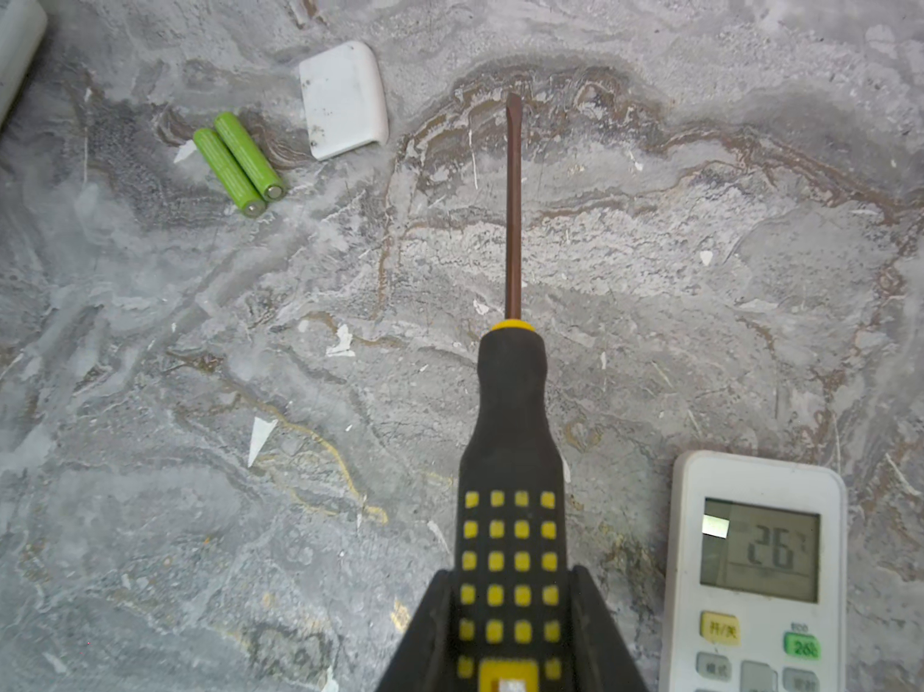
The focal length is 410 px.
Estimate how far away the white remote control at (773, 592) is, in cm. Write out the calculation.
Actual size: about 5.7 cm
Endpoints: (666, 590), (845, 594)
Size in pixels = sqrt((845 - 666)^2 + (594 - 590)^2) = 179 px
Distance = focal length * actual size / size in pixels = 410 * 5.7 / 179 = 13.1 cm
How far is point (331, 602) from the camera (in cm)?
15.8
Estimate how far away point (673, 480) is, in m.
0.149
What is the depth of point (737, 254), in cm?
16.8
